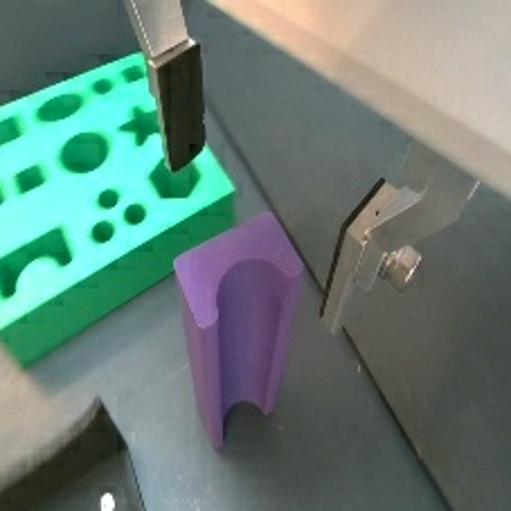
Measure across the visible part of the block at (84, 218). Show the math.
True span ≈ 23.5 cm
Edges: (10, 104), (134, 295)
Span in the image = √((134 − 10)² + (295 − 104)²) = 228 px
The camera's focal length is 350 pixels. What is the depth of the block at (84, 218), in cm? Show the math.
Distance = focal length × true span / span in the image = 350 × 23.5 / 228 = 36.1 cm
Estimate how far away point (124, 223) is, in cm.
32.4
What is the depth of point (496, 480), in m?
0.244
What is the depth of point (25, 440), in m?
0.287
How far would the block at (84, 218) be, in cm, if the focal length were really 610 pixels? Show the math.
Distance = focal length × true span / span in the image = 610 × 23.5 / 228 = 62.9 cm
